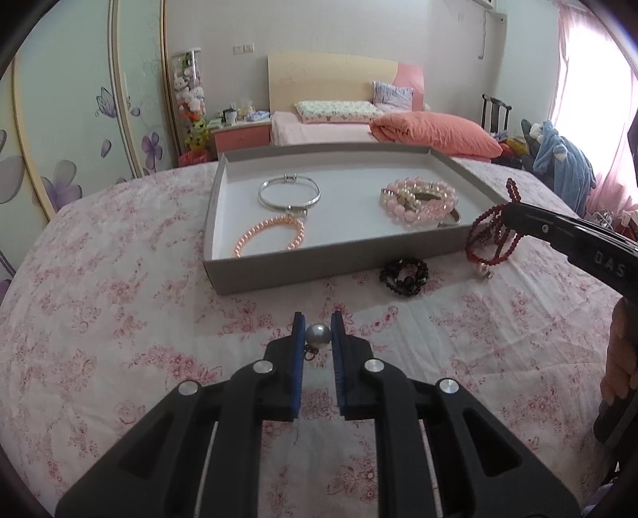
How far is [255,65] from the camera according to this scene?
1.52 m

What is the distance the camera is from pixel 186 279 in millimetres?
177

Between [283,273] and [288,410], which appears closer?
[288,410]

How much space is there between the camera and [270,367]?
0.08m

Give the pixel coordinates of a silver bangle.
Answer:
(289,195)

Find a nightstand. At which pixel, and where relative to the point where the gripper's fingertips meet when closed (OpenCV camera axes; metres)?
[241,135], offset (-0.587, -0.988, 1.504)

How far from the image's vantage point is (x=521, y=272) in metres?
0.19

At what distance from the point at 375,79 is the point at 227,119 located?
4.420 ft

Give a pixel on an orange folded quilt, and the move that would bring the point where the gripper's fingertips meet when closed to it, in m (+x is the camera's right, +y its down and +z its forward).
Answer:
(434,134), offset (0.587, -0.672, 0.890)

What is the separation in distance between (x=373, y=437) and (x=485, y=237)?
20.7cm

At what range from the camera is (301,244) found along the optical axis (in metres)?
0.21

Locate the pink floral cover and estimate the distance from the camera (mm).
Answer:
(119, 319), 143 mm

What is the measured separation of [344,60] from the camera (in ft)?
5.21

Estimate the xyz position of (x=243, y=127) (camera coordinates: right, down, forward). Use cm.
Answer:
(-56.3, -100.4, 159.8)

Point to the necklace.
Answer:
[492, 239]

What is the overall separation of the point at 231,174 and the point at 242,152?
32 millimetres

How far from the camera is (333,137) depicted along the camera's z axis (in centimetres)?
134.7

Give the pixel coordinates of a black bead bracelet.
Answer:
[404, 276]

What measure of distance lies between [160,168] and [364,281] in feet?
6.22

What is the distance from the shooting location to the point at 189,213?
0.24m

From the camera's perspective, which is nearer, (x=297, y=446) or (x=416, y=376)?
(x=297, y=446)

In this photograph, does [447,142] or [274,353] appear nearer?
[274,353]

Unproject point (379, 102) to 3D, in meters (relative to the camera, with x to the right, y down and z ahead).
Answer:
(0.544, -1.398, 1.795)
